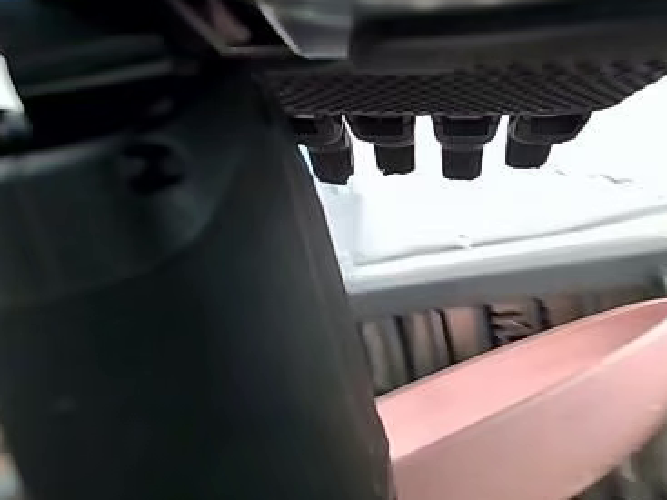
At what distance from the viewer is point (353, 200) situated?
477 mm

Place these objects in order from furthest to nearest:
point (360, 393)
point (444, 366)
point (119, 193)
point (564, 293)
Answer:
point (444, 366), point (564, 293), point (360, 393), point (119, 193)

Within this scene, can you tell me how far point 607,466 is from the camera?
0.111m

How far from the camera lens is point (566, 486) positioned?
10.7cm

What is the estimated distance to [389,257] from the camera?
47.2 cm

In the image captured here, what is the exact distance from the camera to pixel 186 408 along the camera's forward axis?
5.5 centimetres

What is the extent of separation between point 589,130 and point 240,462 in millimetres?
393

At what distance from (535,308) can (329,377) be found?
0.216 metres

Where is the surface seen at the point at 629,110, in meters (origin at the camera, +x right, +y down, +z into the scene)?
(0.212, -0.102, 0.365)

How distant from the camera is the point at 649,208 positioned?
0.365 meters

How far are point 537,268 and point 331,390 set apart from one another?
0.687 feet

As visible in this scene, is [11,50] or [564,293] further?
[564,293]

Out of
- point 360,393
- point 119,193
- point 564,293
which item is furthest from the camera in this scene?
point 564,293

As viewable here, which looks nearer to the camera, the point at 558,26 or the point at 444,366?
the point at 558,26

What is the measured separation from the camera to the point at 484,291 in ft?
0.879

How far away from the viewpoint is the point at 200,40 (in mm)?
58

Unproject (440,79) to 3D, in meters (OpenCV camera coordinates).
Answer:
(0.014, -0.022, 0.070)

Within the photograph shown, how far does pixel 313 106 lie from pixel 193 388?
4.1 cm

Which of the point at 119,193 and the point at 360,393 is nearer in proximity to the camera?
the point at 119,193

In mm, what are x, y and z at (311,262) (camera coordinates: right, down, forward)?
(-2, 2, 65)

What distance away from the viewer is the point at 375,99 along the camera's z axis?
75mm

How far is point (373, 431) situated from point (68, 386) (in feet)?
0.130

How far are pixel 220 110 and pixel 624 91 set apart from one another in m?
0.053
